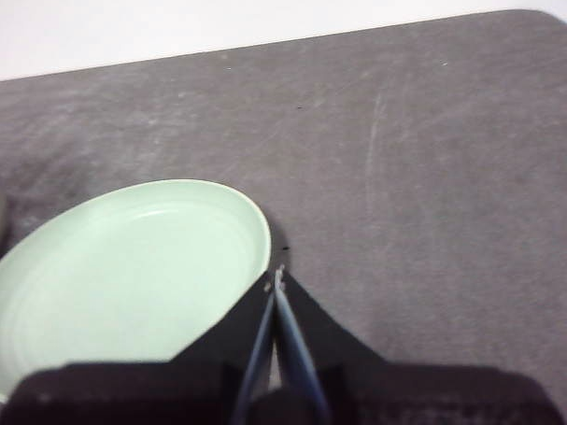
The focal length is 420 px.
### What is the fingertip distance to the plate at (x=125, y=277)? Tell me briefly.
8.1 inches away.

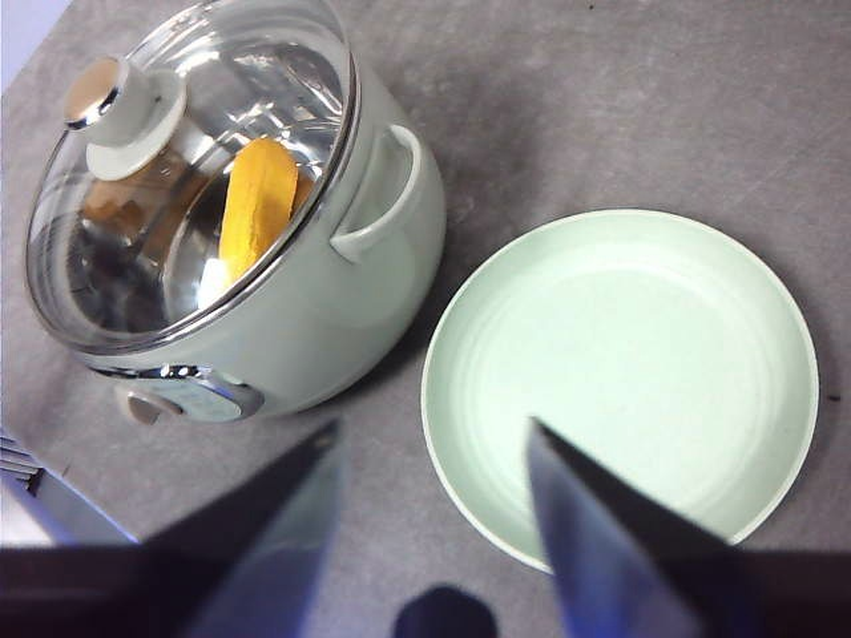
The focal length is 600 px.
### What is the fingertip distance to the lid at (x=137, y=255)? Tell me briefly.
15.0 inches away.

